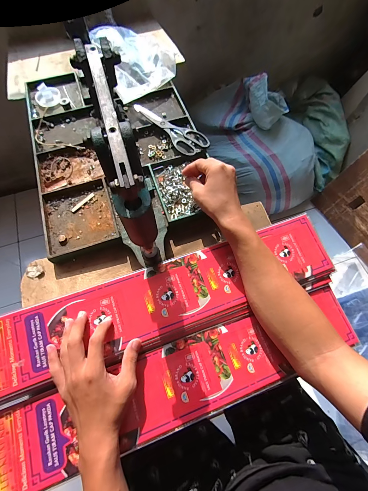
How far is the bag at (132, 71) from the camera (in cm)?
61.3
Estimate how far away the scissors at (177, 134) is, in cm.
53.5
